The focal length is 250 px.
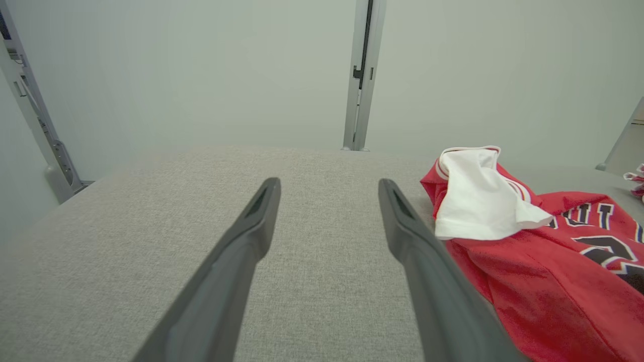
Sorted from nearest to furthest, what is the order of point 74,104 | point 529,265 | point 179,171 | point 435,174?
point 529,265
point 435,174
point 179,171
point 74,104

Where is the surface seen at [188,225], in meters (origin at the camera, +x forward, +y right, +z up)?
(0.286, -0.156, -0.061)

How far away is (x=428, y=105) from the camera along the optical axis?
2.553ft

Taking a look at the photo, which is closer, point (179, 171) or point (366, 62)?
point (179, 171)

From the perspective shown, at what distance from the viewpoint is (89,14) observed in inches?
25.50

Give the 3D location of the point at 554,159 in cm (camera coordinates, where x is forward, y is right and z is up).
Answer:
(87.7, 86.4, 5.3)

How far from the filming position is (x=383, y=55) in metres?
0.71

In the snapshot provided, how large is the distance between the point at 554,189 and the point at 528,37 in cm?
54.8

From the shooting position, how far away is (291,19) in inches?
26.17

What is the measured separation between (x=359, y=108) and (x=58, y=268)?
740 mm

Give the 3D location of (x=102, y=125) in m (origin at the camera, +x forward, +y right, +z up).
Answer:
(0.803, -0.741, 0.163)

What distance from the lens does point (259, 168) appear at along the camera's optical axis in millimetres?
408

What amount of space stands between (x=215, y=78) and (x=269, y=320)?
0.73 metres

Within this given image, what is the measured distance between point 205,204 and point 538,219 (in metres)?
0.36

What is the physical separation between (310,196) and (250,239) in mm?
263

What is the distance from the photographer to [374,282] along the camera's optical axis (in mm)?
233

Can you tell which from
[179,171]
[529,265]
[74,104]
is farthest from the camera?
[74,104]

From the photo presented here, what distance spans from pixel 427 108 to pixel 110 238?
0.82m

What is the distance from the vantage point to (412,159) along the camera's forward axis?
47.4 centimetres

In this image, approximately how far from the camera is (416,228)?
0.08 m

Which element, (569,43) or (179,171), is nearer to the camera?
(179,171)

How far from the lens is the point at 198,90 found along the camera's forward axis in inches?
29.74

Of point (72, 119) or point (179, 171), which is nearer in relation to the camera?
point (179, 171)
